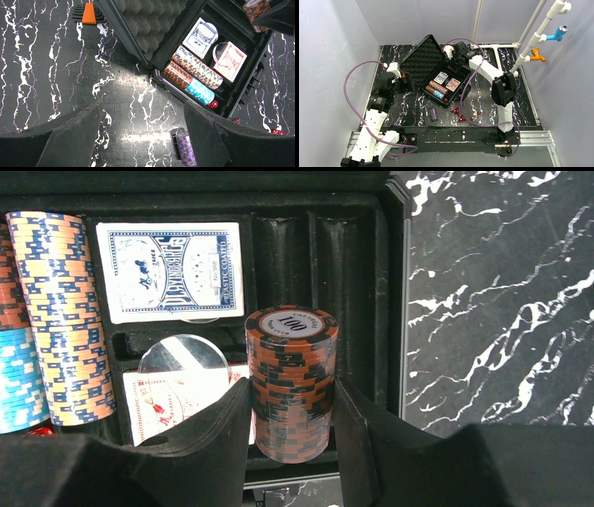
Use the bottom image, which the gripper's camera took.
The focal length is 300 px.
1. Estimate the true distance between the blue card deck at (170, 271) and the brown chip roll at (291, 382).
13.4 cm.
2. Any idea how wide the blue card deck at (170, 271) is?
6.5 cm.
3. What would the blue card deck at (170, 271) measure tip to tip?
9.2 cm.
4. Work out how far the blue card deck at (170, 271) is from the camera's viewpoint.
20.5 cm.
